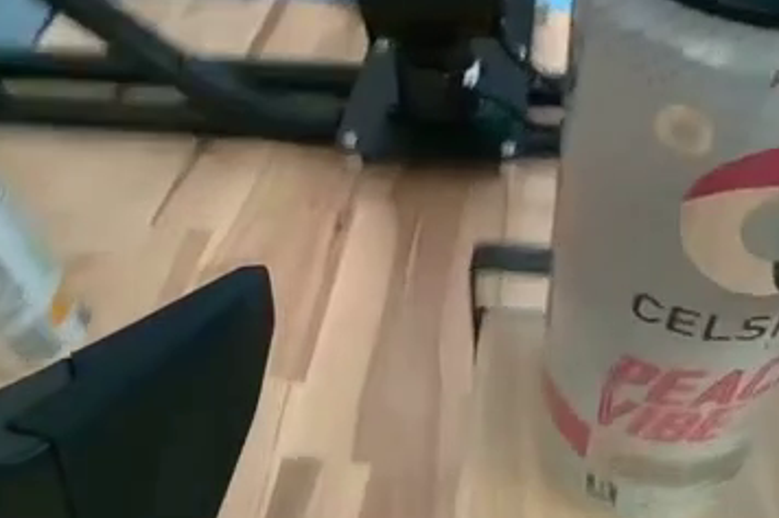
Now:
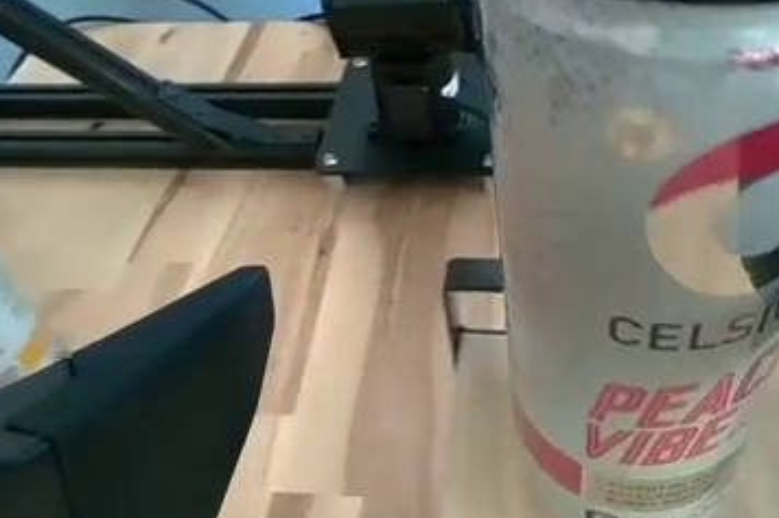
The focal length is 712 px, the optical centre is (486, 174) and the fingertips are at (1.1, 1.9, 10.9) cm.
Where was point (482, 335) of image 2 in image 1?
[502, 309]
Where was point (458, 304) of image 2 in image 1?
[479, 283]
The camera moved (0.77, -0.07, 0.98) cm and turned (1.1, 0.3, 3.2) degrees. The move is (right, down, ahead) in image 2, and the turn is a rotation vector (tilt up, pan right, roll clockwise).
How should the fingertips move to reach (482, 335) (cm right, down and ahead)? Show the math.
In image 1: (502, 309)
Lens distortion: small
Without the rotation = (502, 309) rotated by (-1.1, -0.3, -3.2) degrees = (506, 322)
Parallax in x = 506 - 482 = 24 px
Pixels from centre = 506 - 486 = 20 px
Depth = (focal length * move right - pixels from centre * move ahead) / parallax = (712 * 0.77 - 20 * 0.98) / 24 = (548.24 - 19.6) / 24 = 528.64 / 24 = 22.0 cm
Right of the camera = (x - centre x) * depth / focal length = (482 - 486) * 22.0 / 712 = -0.1 cm
Down from the camera = (y - centre y) * depth / focal length = (335 - 174) * 22.0 / 712 = 5.0 cm
From the fingertips = (right, down, depth) - fingertips = (-0.1, 5.0, 22.0) - (1.1, 1.9, 10.9) = (-1.2, 3.1, 11.1) cm
Would the fingertips close on that exact spot? no
